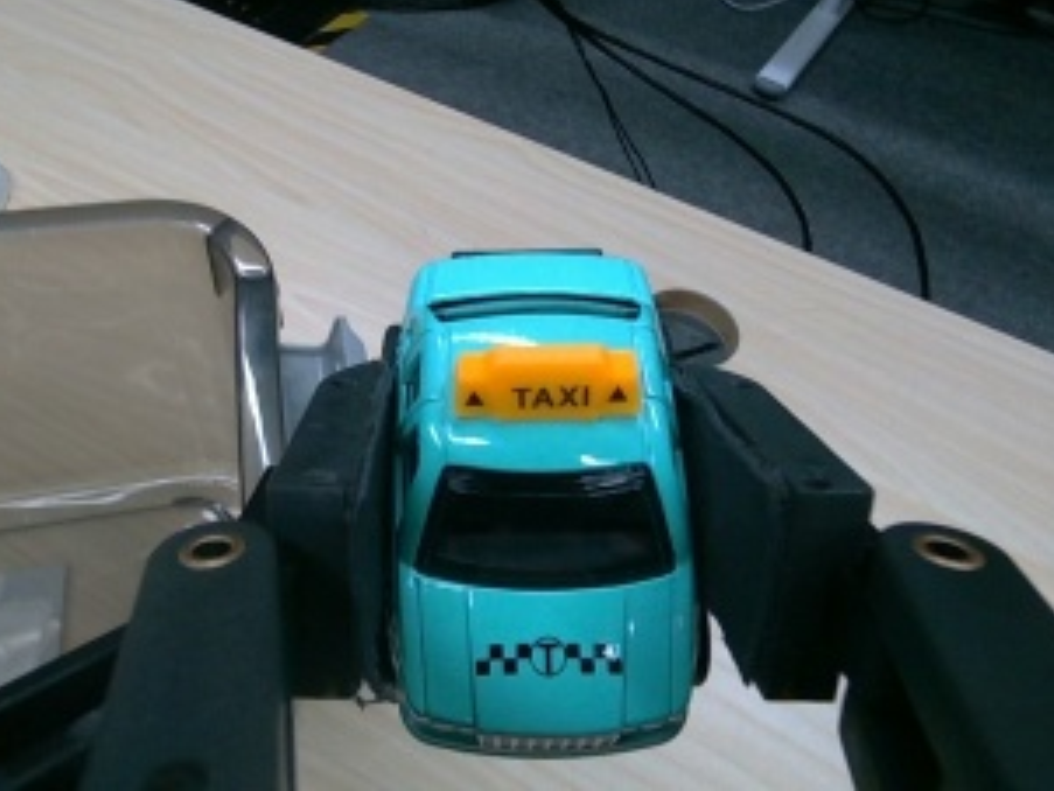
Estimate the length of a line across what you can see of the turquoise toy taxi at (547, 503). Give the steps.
Actual size: about 3.2 cm
Edges: (397, 503), (684, 503)
Size in the image = 684 - 397 = 287 px
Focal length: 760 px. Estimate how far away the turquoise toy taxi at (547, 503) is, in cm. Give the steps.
Depth = focal length * actual size / size in the image = 760 * 3.2 / 287 = 8.5 cm
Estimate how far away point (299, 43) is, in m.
1.611
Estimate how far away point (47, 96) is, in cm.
45.2
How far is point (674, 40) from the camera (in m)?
1.708
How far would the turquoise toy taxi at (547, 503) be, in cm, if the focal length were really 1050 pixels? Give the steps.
Depth = focal length * actual size / size in the image = 1050 * 3.2 / 287 = 11.7 cm
